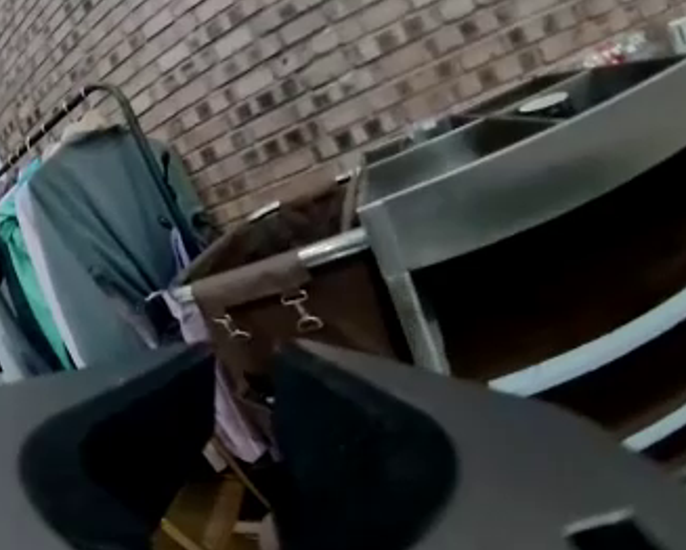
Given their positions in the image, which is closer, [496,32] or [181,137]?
[496,32]

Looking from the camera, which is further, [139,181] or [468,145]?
[139,181]

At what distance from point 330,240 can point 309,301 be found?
7.6 cm

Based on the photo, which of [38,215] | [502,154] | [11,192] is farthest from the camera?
[11,192]

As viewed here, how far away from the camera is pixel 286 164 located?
0.774 metres

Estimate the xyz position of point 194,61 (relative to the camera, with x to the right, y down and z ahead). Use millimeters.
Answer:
(-374, -554, 642)

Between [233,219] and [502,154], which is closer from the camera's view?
[502,154]

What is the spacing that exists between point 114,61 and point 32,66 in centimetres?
45.9

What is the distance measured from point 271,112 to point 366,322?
1.934 ft

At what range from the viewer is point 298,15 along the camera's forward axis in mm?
586

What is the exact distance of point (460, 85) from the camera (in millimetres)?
661

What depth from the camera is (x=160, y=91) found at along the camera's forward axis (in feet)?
2.234

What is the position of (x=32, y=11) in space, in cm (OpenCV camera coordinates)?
(-108.7, -90.1, 51.0)

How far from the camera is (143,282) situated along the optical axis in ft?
2.043

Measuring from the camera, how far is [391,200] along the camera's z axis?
0.294m

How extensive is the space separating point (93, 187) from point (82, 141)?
0.114 m

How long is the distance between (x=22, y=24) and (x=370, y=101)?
1.350 meters

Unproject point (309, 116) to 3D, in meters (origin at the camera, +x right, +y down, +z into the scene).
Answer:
(-0.068, -0.382, 0.711)

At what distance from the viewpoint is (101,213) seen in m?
0.531

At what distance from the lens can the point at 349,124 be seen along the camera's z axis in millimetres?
718

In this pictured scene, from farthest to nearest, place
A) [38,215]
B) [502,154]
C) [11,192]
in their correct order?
[11,192] > [38,215] > [502,154]

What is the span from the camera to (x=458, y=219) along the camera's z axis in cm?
30.0

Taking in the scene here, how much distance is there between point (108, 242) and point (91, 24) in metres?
0.759
